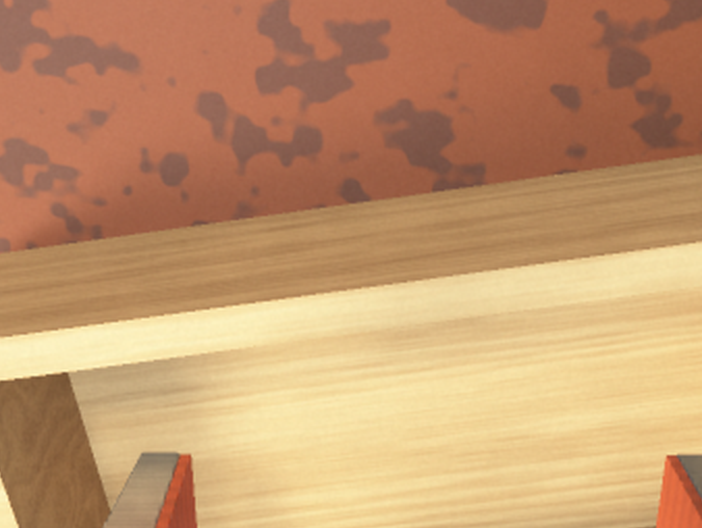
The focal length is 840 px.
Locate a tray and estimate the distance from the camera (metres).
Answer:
(414, 445), 0.178 metres

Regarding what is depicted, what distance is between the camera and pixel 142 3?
0.143 m

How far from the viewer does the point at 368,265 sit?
132mm

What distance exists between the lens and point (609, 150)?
15.5 cm

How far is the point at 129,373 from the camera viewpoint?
17.0 cm

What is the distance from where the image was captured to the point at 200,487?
0.182 m

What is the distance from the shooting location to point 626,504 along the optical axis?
0.184 metres

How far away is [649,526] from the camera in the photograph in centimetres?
18.7

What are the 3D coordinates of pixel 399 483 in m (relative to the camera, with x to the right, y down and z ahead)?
(0.010, 0.046, 0.182)

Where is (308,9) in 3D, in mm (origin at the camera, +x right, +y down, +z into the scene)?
(-7, -44, 144)

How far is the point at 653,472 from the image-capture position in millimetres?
181
